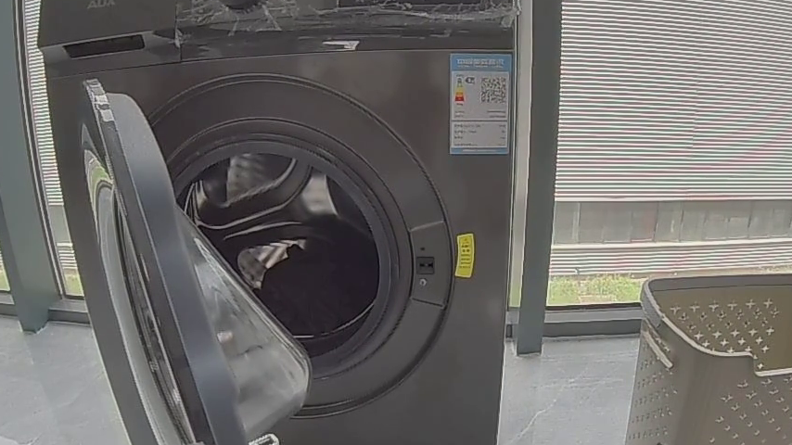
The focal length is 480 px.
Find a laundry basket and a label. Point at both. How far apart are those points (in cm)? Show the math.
Laundry basket: at (755, 364), depth ≈ 54.2 cm
Label: at (477, 77), depth ≈ 50.2 cm
Offset in the image plane ≈ 51.7 cm
Depth offset = 54.2 - 50.2 = 4.0 cm
Total distance = sqrt(offset in the image plane^2 + depth offset^2) = sqrt(51.7^2 + 4.0^2) = 51.9 cm
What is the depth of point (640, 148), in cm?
115.2
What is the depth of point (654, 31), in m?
1.063
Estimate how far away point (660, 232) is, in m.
1.224
